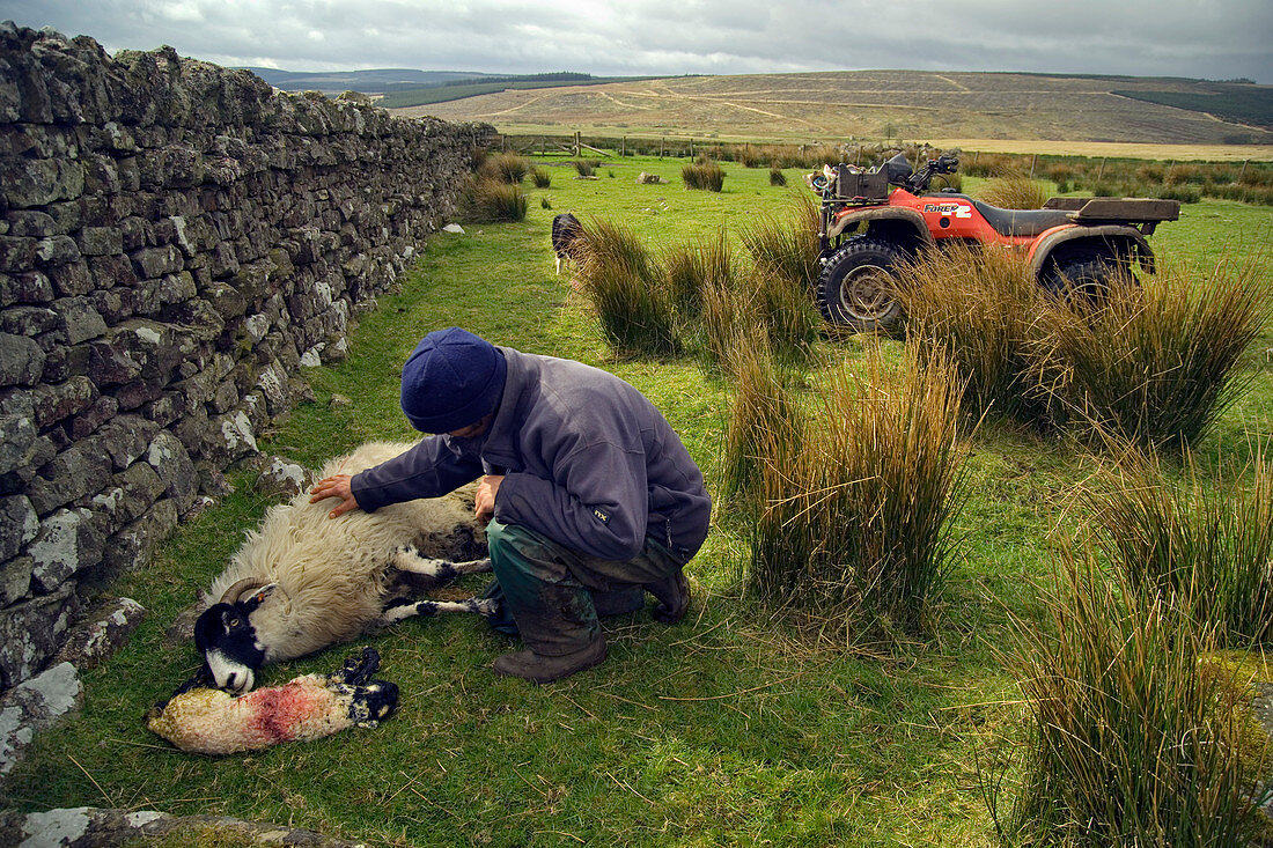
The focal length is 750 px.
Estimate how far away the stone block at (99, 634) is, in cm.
267.7
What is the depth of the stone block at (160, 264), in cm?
351.8
